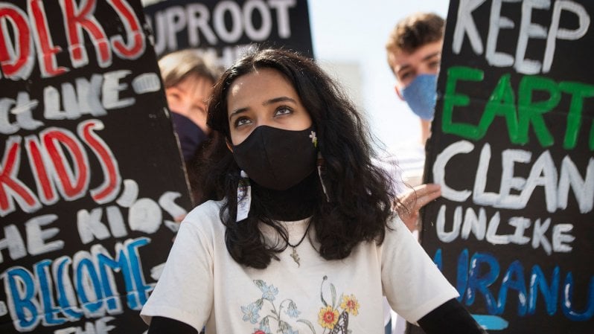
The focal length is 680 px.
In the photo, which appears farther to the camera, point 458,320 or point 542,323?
point 542,323

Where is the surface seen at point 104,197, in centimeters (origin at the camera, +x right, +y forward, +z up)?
(-73, 259, -12)

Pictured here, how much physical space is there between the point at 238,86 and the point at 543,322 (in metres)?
1.48

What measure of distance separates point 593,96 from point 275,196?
1377mm

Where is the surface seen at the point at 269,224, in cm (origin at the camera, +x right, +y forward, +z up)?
(-8, 194, -16)

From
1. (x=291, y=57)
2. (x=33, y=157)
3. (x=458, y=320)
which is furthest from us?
(x=33, y=157)

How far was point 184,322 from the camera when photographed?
5.67ft

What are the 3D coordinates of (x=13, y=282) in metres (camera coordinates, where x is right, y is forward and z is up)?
(-1.05, 2.52, -0.43)

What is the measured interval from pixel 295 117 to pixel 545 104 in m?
1.12

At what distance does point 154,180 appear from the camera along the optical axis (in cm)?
259

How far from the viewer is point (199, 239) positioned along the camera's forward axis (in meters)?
1.85

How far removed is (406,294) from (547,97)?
1.14m

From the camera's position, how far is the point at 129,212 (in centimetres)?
260

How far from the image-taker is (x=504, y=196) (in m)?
2.60

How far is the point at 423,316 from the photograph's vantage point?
185 cm

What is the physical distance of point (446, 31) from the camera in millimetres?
2564

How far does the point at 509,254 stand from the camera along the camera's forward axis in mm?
2576

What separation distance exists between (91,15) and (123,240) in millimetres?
872

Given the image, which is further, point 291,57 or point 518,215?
point 518,215

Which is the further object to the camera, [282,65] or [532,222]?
[532,222]

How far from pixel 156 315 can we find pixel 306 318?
392mm

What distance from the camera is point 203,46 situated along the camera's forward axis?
4520 mm

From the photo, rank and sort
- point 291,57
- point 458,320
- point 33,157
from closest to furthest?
point 458,320 → point 291,57 → point 33,157
